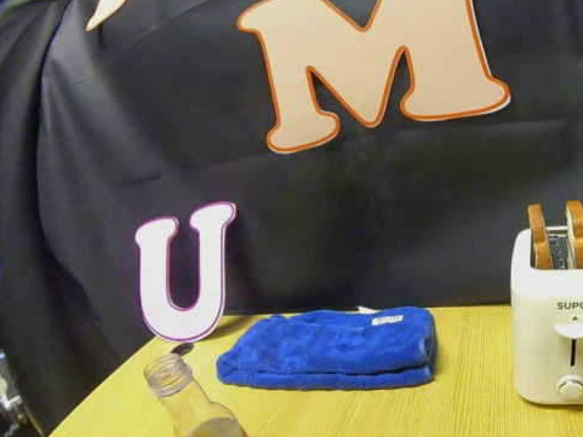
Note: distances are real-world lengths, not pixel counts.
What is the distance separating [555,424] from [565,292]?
169 millimetres

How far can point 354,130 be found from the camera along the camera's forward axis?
62.7 centimetres

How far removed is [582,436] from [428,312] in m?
0.379

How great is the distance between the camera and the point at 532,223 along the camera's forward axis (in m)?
0.369

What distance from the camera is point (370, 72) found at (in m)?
0.579

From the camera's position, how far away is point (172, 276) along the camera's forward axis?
0.903 meters

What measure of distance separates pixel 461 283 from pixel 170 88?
28.90 inches

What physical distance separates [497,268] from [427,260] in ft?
0.400

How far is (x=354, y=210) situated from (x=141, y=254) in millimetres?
554

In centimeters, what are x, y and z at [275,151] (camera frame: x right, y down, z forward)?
(-3.5, -13.4, 69.7)

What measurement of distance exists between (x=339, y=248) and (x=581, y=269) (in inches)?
17.75

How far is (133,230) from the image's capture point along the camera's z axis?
940 mm

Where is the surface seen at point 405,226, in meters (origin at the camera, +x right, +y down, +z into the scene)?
(0.191, 0.015, 0.637)

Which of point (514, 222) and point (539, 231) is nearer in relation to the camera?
point (539, 231)

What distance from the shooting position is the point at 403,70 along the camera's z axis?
557 millimetres

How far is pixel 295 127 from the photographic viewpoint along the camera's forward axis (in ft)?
2.176

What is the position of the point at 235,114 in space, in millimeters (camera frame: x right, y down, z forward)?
(-117, -217, 704)

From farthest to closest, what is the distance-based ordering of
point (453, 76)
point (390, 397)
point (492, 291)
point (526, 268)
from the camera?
point (492, 291) > point (453, 76) > point (390, 397) > point (526, 268)

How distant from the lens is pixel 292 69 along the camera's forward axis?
24.83 inches

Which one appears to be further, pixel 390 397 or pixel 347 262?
pixel 347 262

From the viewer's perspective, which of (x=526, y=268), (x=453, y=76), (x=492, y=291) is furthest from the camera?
(x=492, y=291)

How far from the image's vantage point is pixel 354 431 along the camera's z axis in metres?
0.383

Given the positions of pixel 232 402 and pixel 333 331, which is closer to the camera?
pixel 232 402
